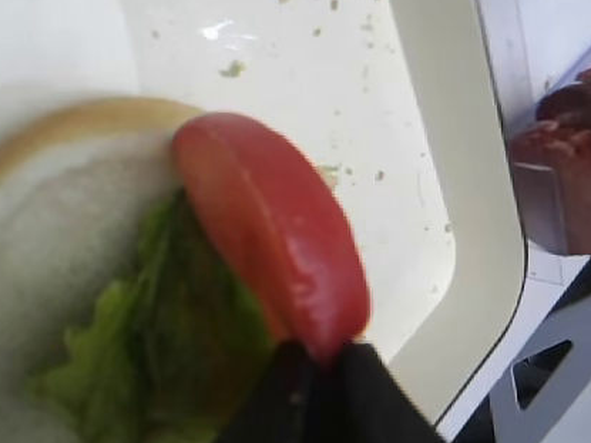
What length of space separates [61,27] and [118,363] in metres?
0.068

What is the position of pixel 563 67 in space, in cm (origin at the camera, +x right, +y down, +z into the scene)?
(11.0, -6.3, 28.4)

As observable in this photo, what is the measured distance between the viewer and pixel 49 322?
5.38 inches

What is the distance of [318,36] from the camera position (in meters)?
0.189

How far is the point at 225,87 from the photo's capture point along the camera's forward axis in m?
0.172

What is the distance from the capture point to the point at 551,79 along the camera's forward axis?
0.917 feet

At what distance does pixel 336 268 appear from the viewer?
0.113 meters

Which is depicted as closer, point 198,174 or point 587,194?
point 198,174

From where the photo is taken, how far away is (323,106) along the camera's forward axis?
196 millimetres

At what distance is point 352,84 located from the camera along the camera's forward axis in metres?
0.202

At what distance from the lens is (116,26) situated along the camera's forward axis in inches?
5.93

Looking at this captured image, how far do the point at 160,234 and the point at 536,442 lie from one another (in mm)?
369

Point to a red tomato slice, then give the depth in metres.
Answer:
[271,230], 0.112 metres

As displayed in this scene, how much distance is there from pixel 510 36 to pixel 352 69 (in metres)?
0.064

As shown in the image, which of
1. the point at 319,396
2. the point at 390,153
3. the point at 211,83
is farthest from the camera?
the point at 390,153

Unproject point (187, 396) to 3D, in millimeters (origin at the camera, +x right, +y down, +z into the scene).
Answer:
(-21, 34, 137)

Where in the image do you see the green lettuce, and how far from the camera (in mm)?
[150, 349], 133 mm

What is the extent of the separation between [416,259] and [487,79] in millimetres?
67

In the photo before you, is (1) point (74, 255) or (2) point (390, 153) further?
(2) point (390, 153)
